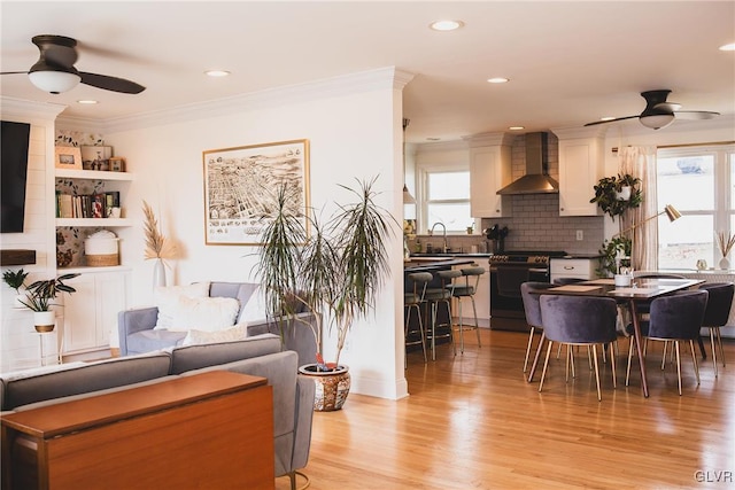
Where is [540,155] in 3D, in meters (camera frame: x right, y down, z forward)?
(2.22, -1.15, 9.05)

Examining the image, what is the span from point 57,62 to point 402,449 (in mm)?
3117

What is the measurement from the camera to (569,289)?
5988 mm

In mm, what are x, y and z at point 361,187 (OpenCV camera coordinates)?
(-50, -456, 5594)

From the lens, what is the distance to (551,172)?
9.16 m

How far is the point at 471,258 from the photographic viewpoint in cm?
929

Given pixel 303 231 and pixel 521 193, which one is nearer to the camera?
pixel 303 231

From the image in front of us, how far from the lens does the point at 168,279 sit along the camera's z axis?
718cm

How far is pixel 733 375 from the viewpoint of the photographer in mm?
6039

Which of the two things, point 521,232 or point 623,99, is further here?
point 521,232

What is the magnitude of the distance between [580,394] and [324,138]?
2.89 metres

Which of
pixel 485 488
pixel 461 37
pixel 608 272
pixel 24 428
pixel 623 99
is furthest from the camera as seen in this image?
pixel 608 272

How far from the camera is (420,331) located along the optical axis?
23.2 feet

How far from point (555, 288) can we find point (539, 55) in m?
2.06

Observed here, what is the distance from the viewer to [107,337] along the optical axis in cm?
733

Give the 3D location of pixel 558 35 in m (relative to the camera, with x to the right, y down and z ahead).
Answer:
(1.20, -1.32, 4.42)

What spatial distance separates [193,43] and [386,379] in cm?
282

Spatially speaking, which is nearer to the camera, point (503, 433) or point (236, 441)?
point (236, 441)

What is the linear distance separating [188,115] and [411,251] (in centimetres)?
440

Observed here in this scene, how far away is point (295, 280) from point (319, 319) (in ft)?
1.17

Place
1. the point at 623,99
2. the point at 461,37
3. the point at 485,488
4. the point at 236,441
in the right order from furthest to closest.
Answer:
the point at 623,99 > the point at 461,37 > the point at 485,488 > the point at 236,441

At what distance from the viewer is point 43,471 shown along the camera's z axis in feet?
7.22

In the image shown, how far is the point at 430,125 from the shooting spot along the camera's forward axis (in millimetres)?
8320
